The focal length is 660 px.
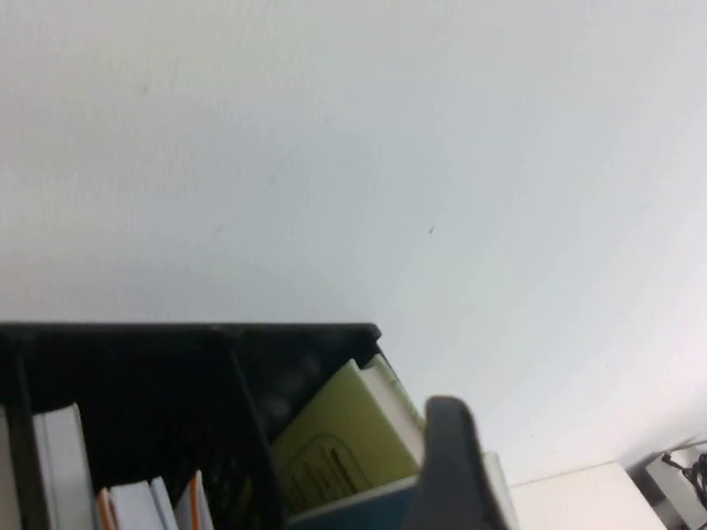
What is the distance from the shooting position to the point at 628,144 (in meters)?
0.288

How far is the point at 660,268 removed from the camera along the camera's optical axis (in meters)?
0.408

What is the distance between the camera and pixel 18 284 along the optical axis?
0.210 metres

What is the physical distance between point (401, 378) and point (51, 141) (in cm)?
25.4

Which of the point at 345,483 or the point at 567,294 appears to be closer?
the point at 345,483

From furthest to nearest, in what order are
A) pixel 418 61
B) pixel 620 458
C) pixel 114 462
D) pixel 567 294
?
pixel 620 458 > pixel 567 294 > pixel 114 462 > pixel 418 61

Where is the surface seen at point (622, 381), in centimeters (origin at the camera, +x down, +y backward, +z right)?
(8.8, -55.0, 22.4)

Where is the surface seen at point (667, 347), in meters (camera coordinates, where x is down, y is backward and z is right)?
(0.058, -0.528, 0.250)

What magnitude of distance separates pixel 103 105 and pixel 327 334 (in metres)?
0.157

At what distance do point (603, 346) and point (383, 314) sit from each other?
228mm

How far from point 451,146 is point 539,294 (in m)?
0.157

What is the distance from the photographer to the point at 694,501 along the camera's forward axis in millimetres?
896

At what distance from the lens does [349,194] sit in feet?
0.791

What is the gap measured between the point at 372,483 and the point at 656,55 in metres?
0.208

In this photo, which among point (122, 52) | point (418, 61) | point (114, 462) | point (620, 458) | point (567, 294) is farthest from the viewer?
point (620, 458)

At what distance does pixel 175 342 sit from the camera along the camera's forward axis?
0.841ft

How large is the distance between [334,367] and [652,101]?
18.0 centimetres

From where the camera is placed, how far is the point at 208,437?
27.1cm

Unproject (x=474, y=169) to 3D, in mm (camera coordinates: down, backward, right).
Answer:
(-41, -259, 49)

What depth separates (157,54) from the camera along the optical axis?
0.551 feet

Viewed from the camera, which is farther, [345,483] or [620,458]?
[620,458]

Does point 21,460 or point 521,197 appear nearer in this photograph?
point 21,460

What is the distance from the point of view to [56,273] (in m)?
0.213
